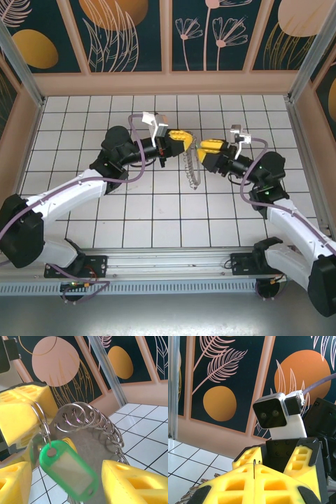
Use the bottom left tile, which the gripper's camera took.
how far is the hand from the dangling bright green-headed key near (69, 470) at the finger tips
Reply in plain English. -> The Euclidean distance from the gripper fingertips to the dangling bright green-headed key near (69, 470) is 6 millimetres.
